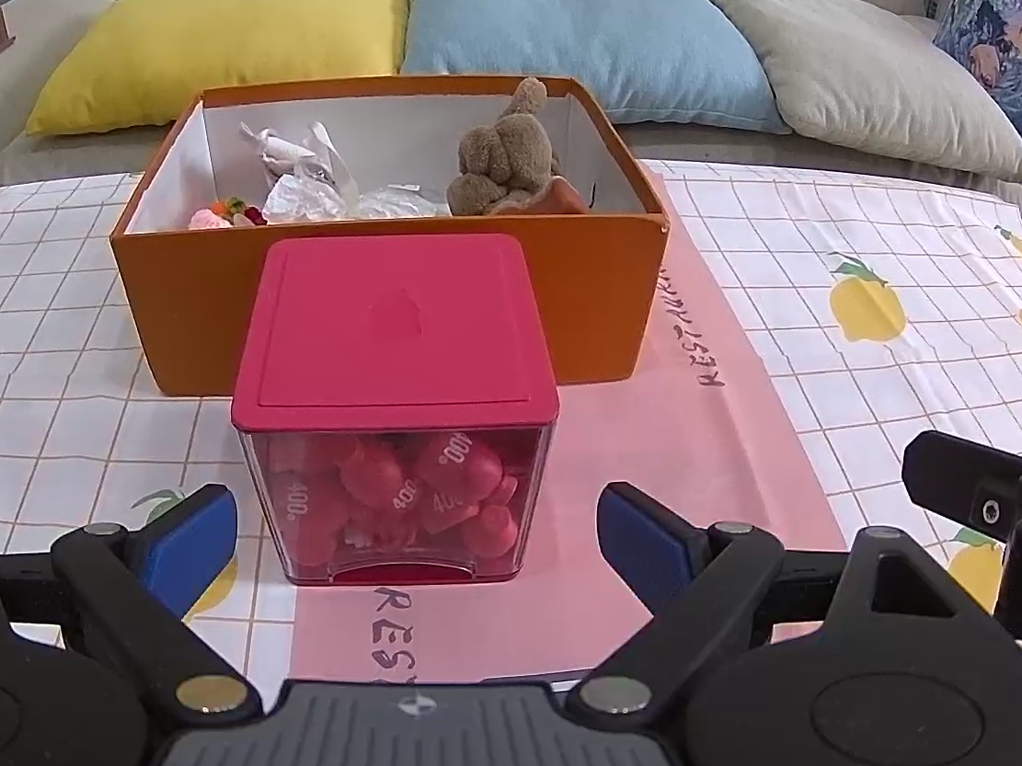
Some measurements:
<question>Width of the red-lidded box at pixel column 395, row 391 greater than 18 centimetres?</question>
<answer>No</answer>
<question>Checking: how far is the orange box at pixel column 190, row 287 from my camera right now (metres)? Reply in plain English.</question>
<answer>Seen from the camera, the orange box at pixel column 190, row 287 lies at a depth of 0.346 metres.</answer>
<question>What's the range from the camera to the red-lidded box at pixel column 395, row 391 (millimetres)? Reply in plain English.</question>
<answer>The red-lidded box at pixel column 395, row 391 has a depth from the camera of 247 millimetres.</answer>
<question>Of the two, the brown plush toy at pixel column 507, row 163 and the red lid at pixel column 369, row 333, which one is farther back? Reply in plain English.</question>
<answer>For the brown plush toy at pixel column 507, row 163 versus the red lid at pixel column 369, row 333, the deeper object is the brown plush toy.</answer>
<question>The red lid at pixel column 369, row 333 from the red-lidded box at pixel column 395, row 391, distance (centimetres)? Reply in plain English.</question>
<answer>The real-world distance between the red lid at pixel column 369, row 333 and the red-lidded box at pixel column 395, row 391 is approximately 3.3 centimetres.</answer>
